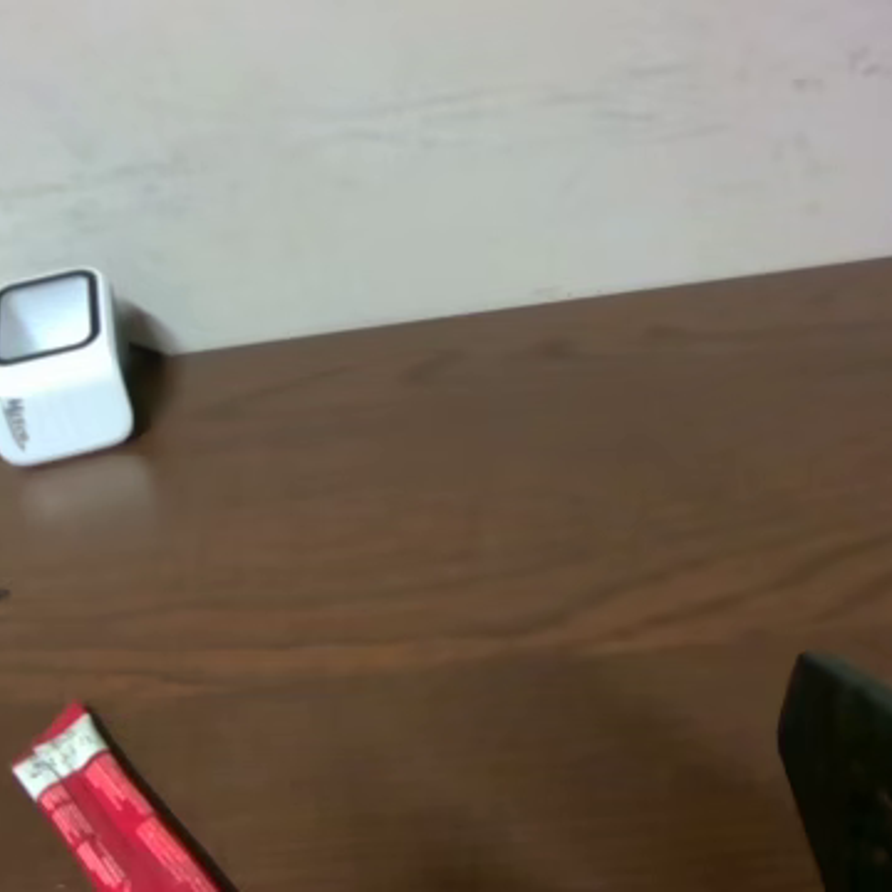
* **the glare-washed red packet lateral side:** left
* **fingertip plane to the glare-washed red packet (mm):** 108
